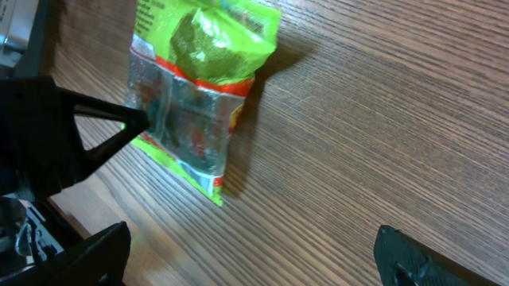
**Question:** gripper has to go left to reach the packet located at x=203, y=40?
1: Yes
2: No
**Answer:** 1

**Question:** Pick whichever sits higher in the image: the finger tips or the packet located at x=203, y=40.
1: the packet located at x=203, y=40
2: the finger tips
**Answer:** 1

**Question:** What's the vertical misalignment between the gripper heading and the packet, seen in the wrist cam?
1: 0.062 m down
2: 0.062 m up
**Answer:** 2

